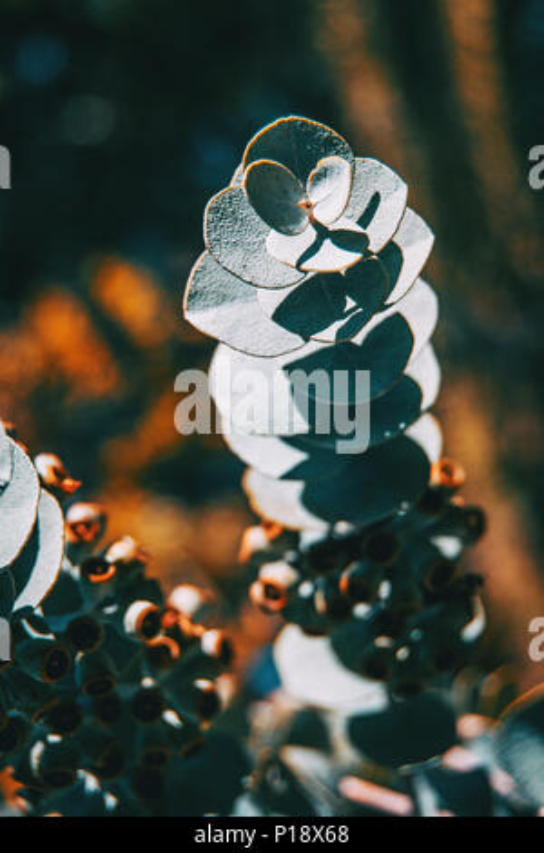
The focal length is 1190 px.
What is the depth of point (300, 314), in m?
0.17
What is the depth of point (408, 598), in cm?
19.4
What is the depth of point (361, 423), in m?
0.18
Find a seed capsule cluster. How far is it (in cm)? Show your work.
Pixel: (381, 587)
Endpoints: (252, 583), (477, 590)
Apparent size = sqrt((477 - 252)**2 + (590 - 583)**2) = 225 px
Physical size ~ 3.7 cm
Depth = focal length * physical size / apparent size = 1190 * 3.7 / 225 = 19.6 cm
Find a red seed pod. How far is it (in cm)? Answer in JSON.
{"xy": [274, 585], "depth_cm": 19.7}
